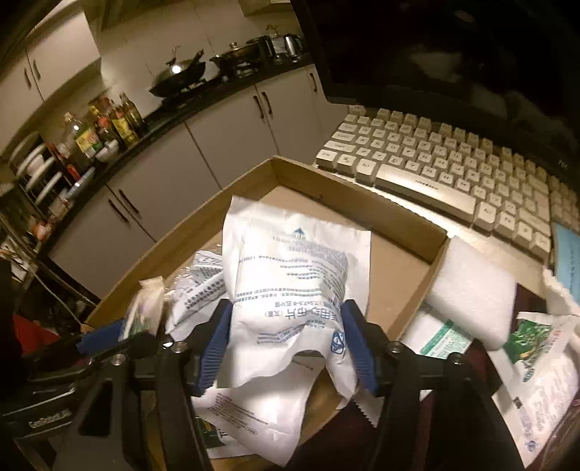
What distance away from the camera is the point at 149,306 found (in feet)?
0.44

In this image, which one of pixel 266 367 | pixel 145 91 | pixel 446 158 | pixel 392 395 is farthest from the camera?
pixel 145 91

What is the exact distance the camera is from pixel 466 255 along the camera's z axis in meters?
0.13

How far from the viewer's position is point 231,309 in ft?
0.35

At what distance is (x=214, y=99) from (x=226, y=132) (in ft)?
0.56

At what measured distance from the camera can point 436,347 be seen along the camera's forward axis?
0.12 meters

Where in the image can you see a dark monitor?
(435,47)

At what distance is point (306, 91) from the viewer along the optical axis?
108.4 centimetres

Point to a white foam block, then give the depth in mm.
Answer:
(471, 286), 114 mm

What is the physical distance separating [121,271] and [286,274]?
960 millimetres

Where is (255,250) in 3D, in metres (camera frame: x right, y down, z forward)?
(-0.018, 0.004, 0.123)

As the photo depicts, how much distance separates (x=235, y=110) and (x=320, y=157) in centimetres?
84.2

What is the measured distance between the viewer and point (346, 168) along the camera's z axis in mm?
224

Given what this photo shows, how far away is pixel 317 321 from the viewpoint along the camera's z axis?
3.85 inches

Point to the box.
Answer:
[363, 207]

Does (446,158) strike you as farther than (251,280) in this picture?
Yes

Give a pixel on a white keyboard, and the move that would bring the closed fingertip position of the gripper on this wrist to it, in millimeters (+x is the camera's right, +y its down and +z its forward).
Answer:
(453, 170), offset (165, -109, 41)

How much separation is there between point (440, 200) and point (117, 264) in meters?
1.03

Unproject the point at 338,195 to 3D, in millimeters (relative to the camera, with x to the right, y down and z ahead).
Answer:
(46, -44, 200)

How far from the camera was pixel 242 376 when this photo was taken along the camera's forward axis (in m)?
0.09

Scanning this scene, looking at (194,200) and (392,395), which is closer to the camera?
(392,395)
